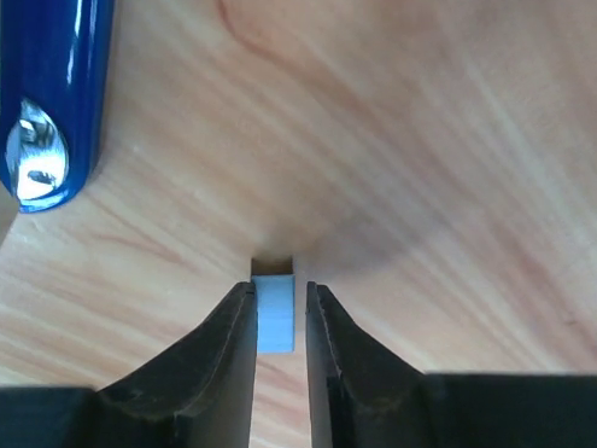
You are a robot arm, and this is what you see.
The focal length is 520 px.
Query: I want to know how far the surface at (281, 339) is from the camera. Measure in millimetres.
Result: 168
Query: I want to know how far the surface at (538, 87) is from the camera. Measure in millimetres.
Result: 121
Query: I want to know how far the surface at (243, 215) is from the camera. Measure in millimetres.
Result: 139
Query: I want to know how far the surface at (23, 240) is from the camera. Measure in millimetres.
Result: 140
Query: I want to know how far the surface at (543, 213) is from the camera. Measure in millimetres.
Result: 147
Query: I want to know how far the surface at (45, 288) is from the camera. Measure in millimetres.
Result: 152
